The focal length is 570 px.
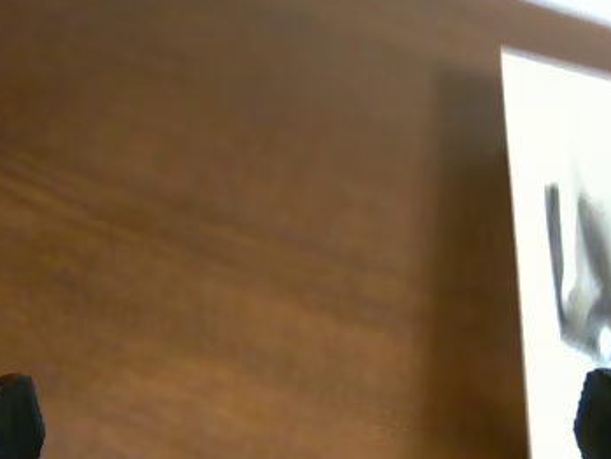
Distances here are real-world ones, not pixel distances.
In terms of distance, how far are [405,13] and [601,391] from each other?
1.568 ft

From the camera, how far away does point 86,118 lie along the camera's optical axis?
1.204 ft

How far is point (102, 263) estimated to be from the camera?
11.93 inches

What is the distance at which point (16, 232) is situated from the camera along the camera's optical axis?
0.31 meters

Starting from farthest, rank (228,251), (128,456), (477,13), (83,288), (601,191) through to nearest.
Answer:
(477,13) → (601,191) → (228,251) → (83,288) → (128,456)

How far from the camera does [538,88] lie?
0.39m

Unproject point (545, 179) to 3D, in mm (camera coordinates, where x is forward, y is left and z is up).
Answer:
(389, -166, 35)

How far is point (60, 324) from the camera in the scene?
0.28 m

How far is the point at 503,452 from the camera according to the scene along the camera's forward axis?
0.896 ft

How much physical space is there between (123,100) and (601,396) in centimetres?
35.6

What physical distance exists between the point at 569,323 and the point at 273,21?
1.056ft

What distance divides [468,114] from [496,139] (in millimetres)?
30

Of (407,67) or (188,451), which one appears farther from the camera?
(407,67)

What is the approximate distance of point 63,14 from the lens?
0.43m

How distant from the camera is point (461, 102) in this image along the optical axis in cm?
43.8

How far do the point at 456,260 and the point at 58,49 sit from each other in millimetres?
313

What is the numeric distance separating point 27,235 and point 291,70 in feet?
0.73

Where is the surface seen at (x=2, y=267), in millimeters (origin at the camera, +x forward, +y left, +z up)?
(293, 155, -19)

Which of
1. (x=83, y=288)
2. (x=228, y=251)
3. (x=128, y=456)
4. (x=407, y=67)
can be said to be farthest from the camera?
(x=407, y=67)

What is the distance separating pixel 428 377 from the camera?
0.956 ft

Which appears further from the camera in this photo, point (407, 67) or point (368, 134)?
point (407, 67)

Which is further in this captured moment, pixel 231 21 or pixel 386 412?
pixel 231 21

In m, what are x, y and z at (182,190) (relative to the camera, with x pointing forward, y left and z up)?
(0.342, 0.073, 0.024)
